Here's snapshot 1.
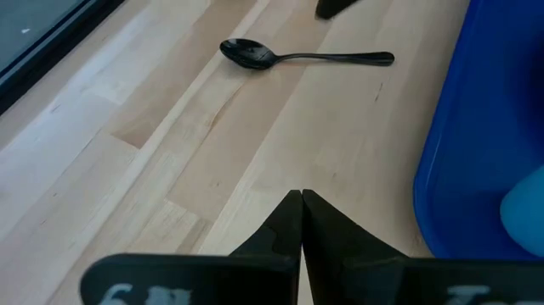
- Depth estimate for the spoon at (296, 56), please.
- around 28.2 cm
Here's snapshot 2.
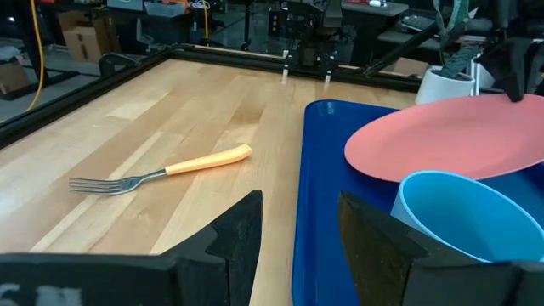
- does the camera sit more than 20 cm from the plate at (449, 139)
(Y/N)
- Y
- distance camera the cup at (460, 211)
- around 19.9 cm
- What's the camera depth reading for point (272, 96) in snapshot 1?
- around 26.3 cm
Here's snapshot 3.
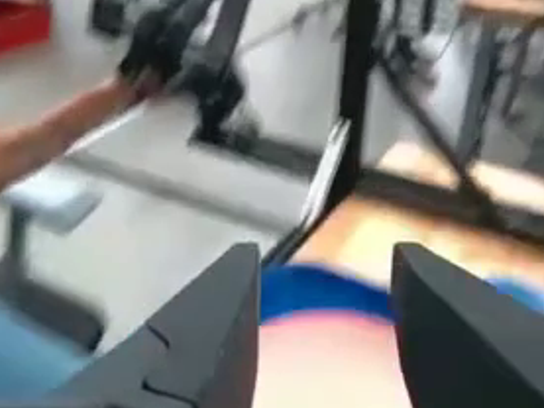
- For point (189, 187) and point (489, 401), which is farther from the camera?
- point (189, 187)
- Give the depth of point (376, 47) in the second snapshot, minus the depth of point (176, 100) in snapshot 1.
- 78.9 cm
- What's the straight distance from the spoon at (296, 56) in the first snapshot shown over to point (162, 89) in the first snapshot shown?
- around 13.8 cm
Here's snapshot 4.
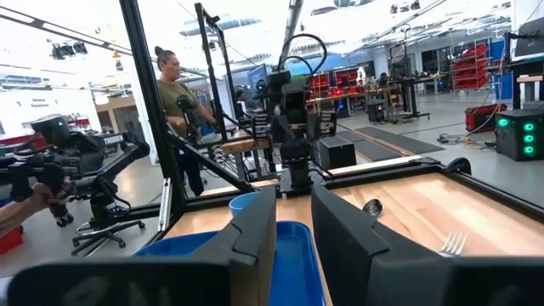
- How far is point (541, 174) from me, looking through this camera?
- around 243.9 cm
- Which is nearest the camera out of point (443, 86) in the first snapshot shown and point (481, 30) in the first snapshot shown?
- point (443, 86) in the first snapshot shown
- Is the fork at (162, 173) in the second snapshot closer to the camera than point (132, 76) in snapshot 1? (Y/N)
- N
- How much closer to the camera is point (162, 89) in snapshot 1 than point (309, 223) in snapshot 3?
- 60.9 cm
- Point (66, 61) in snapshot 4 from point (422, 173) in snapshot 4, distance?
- around 570.2 cm
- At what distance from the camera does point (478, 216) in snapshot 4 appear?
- around 47.9 cm
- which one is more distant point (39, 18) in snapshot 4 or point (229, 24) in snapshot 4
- point (229, 24) in snapshot 4
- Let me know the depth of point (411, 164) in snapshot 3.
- around 99.4 cm
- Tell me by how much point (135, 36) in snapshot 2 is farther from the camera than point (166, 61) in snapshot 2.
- around 230.8 cm
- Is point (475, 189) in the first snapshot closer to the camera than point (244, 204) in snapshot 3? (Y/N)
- Y
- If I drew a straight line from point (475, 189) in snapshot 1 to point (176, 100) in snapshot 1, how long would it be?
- around 27.1 cm
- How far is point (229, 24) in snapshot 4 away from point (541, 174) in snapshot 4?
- around 453.6 cm
